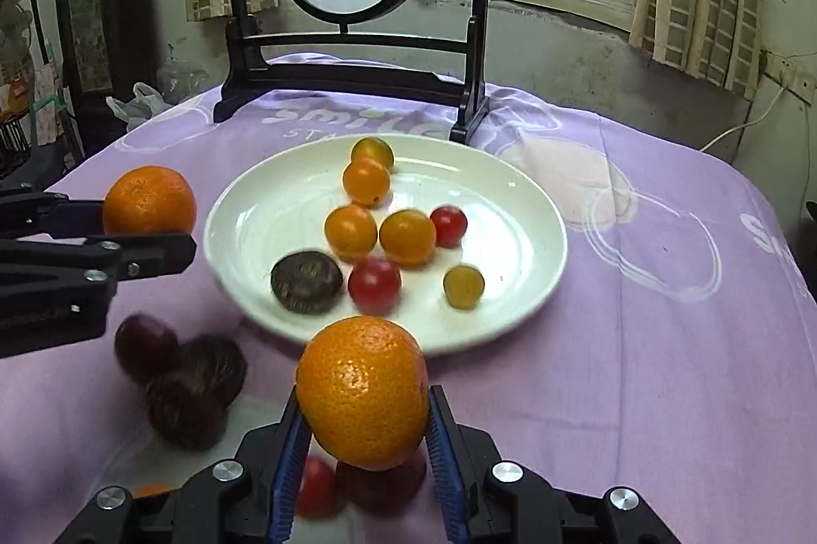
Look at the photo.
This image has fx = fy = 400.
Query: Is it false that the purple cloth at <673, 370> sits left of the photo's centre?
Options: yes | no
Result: yes
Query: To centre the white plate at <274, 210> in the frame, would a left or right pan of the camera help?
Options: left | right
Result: left
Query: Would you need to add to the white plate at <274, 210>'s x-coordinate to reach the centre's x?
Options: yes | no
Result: yes
